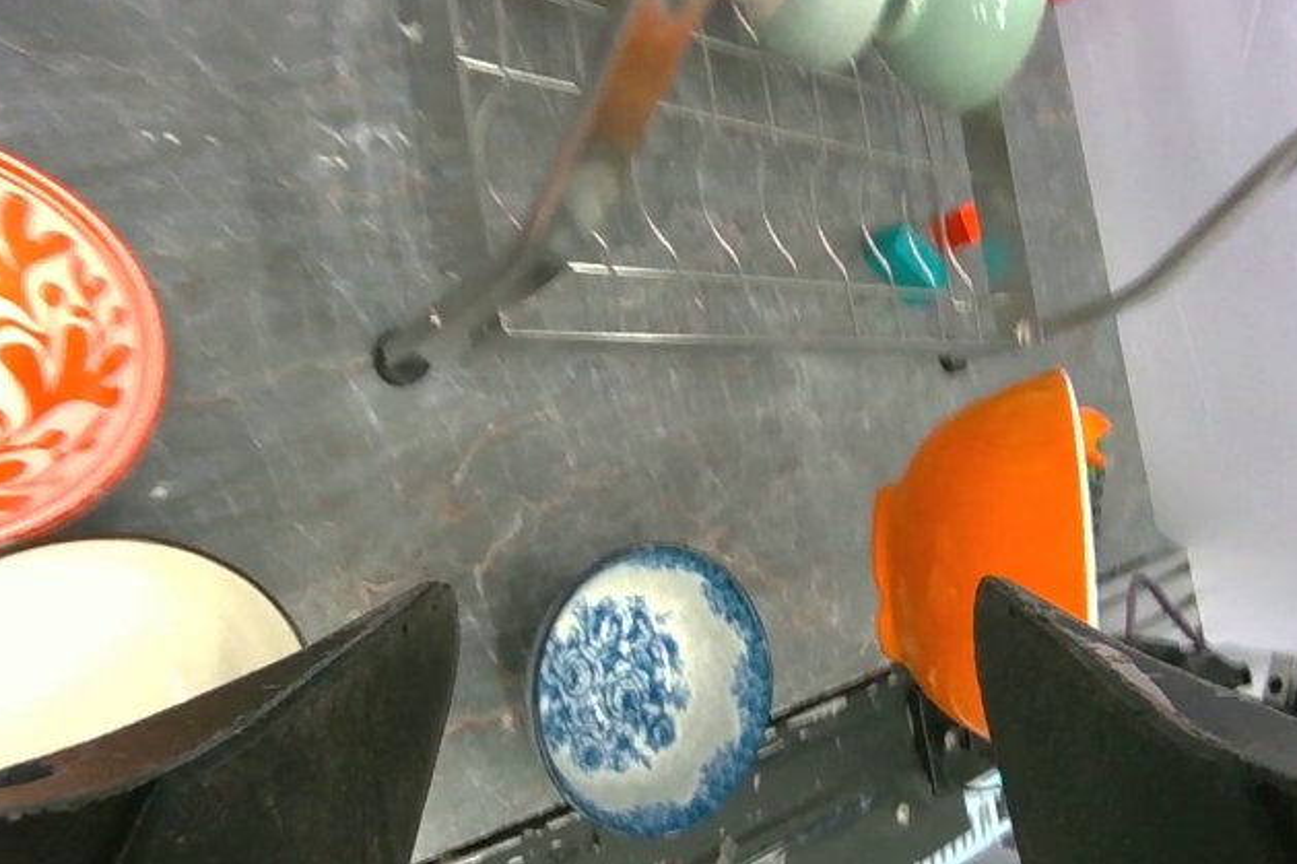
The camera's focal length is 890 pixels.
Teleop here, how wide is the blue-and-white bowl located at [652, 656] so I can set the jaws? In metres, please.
0.106 metres

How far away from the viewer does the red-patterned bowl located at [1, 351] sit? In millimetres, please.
268 millimetres

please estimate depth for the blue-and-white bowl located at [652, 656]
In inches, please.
16.4 inches

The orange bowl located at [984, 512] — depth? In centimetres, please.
23.0 centimetres

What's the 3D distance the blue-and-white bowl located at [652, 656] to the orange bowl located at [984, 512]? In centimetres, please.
22.5 centimetres

